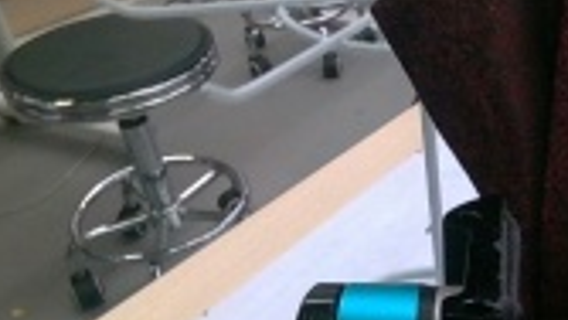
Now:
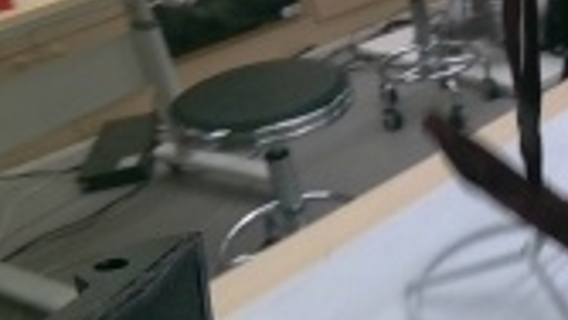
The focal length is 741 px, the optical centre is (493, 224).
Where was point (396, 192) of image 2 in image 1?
[276, 221]
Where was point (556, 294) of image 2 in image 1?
out of view
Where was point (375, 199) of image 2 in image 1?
[253, 229]
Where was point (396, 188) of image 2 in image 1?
[276, 216]
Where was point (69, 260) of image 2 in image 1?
out of view
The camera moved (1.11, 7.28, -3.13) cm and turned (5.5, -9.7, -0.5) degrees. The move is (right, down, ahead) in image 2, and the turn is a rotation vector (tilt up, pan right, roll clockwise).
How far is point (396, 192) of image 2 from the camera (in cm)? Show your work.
In image 1: (276, 221)
Lens distortion: small
With the camera's turn undone = (276, 221) rotated by (-5.5, 9.7, 0.5) degrees = (406, 290)
Parallax in y = 290 - 192 = 98 px
Pixels from centre = 290 - 224 = 66 px
Depth = (focal length * move down - pixels from centre * move ahead) / parallax = (741 * 7.28 - 66 * (-3.13)) / 98 = (5394.48 - (-206.58)) / 98 = 5601.06 / 98 = 57.2 cm
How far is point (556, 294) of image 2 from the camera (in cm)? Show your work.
In image 1: out of view, so can't triangulate
Depth ≈ 41.7 cm
